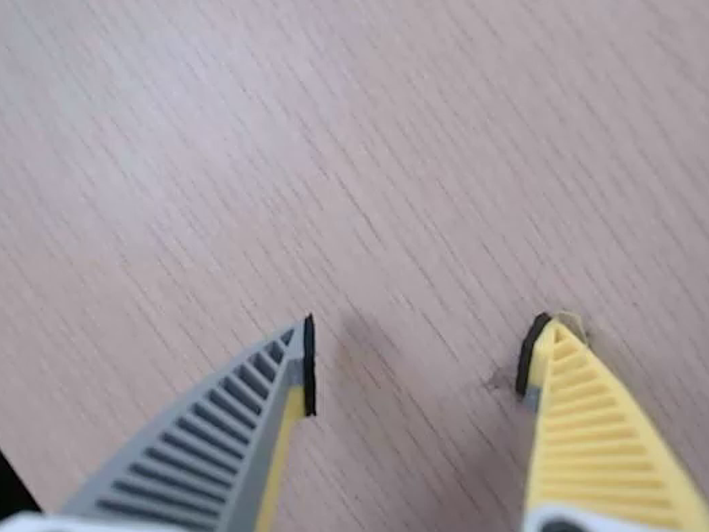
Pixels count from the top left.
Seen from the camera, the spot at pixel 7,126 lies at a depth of 5 in.
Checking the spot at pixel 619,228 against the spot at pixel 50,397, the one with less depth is the spot at pixel 619,228.
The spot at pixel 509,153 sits 5 in from the camera.
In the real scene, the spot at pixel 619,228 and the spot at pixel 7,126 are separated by 5 in, point to point.
